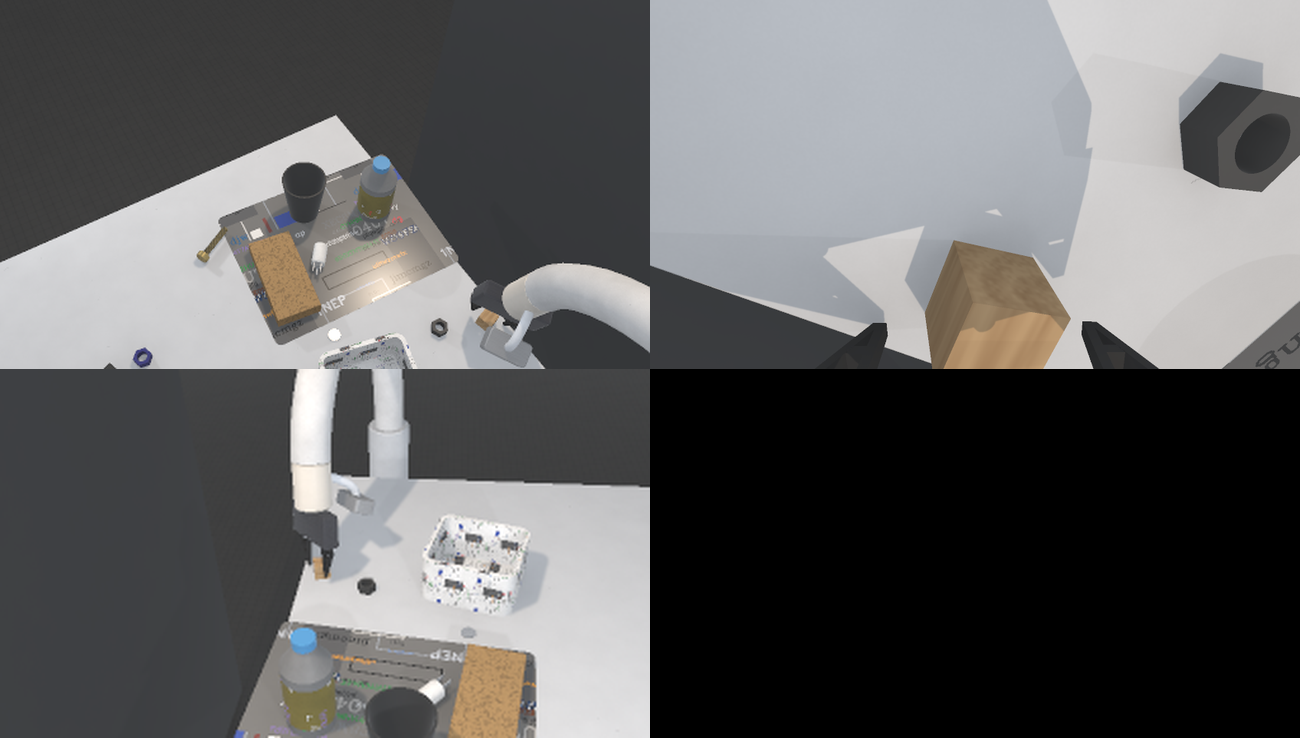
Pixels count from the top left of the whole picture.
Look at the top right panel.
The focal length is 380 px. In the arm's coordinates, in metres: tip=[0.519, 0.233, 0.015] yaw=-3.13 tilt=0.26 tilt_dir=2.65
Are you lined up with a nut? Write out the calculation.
Nut: pixel (1254, 147)
Spot straight below the gripper: (976, 305)
Error right in the image: about 0.081 m
Error up in the image: about 0.046 m
Image right, in the arm's axes = (cos(yaw), sin(yaw)) = (cos(-3.13), sin(-3.13)) = (-1.000, -0.012)
Image up, in the arm's axes = (-sin(yaw), cos(yaw)) = (0.012, -1.000)
Move = error right * image right + error up * image up = 0.081 * (-1.000, -0.012) + 0.046 * (0.012, -1.000) = (-0.080, -0.047) m
New position = tip + move = (0.519, 0.233) + (-0.080, -0.047) = (0.439, 0.186) m
Distance to move = sqrt((-0.080)^2 + (-0.047)^2) = 0.093 m
Lined up (within 0.02 m)? 0.093 >= 0.02, so no
